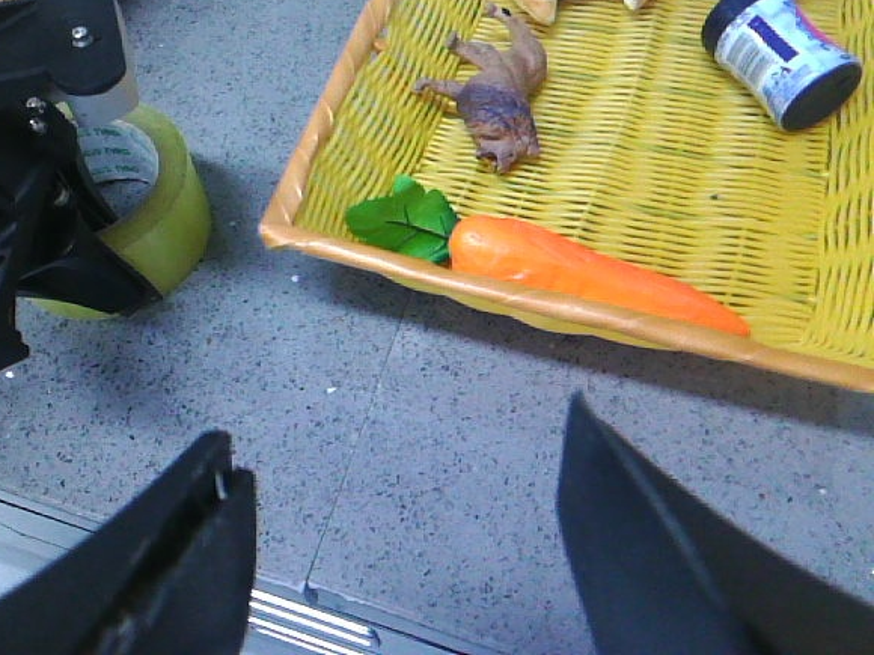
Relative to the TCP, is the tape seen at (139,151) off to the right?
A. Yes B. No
B.
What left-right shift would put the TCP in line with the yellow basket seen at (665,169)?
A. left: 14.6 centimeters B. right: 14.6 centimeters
B.
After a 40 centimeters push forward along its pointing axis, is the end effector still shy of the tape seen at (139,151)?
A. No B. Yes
A.
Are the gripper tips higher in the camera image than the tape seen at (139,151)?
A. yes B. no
B.
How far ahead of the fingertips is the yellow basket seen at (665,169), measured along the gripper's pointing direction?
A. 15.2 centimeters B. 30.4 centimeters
B.
